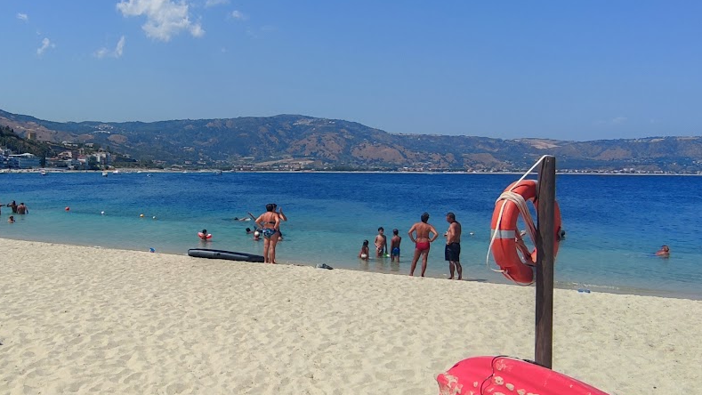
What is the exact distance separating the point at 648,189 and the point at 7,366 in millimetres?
91421

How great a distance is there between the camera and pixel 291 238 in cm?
2263

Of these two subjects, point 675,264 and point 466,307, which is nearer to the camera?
point 466,307

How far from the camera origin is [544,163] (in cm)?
460

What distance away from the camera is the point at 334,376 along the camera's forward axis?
557 cm

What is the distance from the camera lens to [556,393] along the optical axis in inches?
150

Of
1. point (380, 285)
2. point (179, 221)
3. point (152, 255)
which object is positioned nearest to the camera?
point (380, 285)

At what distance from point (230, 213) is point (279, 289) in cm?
2559

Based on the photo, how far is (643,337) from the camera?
822cm

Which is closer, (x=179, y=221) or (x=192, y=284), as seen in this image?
(x=192, y=284)

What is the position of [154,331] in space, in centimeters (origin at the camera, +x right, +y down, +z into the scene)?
(-225, 153, 654)

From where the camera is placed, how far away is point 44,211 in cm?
3184

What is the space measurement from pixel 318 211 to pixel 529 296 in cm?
2913

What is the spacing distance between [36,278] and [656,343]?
349 inches

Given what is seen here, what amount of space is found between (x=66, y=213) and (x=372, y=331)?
1103 inches

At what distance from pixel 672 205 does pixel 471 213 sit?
78.0ft

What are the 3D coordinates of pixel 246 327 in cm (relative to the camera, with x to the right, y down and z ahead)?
(-127, 155, 701)

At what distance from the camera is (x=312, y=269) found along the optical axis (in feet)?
41.0

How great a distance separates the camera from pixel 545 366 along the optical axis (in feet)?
15.8

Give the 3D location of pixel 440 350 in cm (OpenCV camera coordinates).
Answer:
(89, 163, 662)

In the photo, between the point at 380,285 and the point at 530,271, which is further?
the point at 380,285

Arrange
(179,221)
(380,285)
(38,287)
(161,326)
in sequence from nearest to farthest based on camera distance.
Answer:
1. (161,326)
2. (38,287)
3. (380,285)
4. (179,221)

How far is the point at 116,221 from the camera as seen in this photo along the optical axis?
1062 inches
